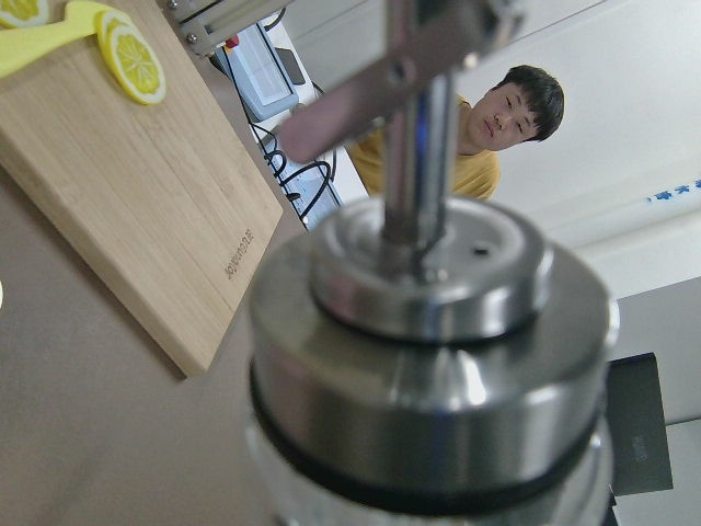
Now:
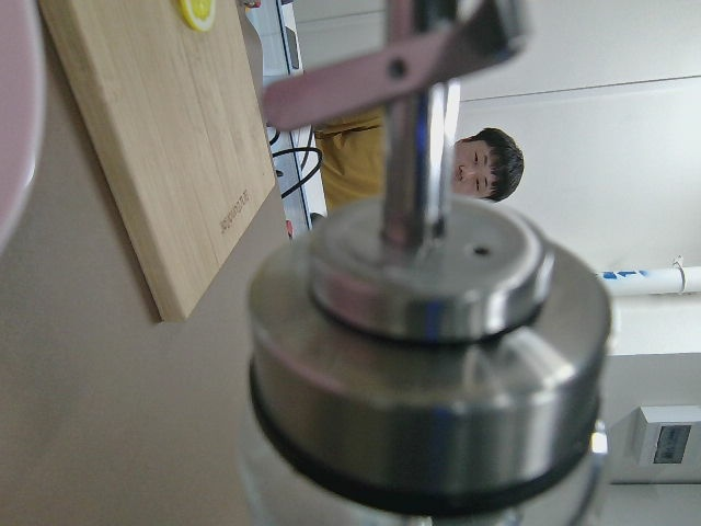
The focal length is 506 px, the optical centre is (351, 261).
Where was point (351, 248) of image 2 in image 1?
moved
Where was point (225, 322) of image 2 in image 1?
hidden
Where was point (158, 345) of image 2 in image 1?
[188, 400]
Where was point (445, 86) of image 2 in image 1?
moved
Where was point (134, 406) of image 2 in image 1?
[175, 461]
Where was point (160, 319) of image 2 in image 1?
[184, 377]
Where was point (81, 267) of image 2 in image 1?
[86, 356]
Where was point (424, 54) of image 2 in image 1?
moved
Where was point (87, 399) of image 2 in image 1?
[121, 469]
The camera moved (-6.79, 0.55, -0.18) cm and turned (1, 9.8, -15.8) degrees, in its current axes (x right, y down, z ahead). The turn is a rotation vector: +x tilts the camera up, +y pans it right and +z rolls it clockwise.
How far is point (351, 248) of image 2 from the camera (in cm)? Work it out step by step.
In image 1: it moved, so can't triangulate
Depth by eye ≈ 15.9 cm
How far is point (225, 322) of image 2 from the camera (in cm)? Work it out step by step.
In image 1: hidden, so can't triangulate
Depth by eye ≈ 42.4 cm
